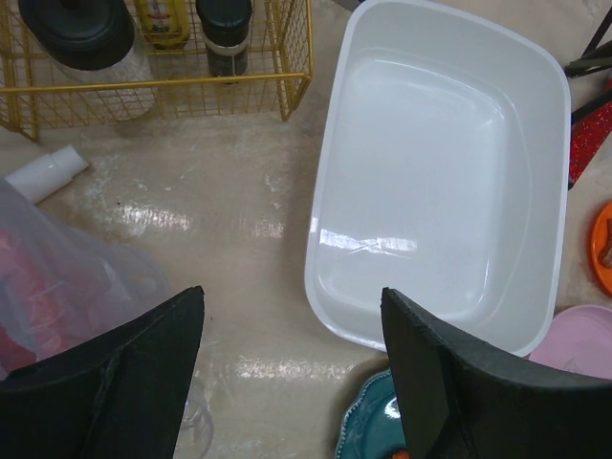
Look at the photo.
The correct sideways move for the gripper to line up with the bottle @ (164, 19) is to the left.
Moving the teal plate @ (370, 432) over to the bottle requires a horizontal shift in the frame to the left.
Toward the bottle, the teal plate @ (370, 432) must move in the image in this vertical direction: up.
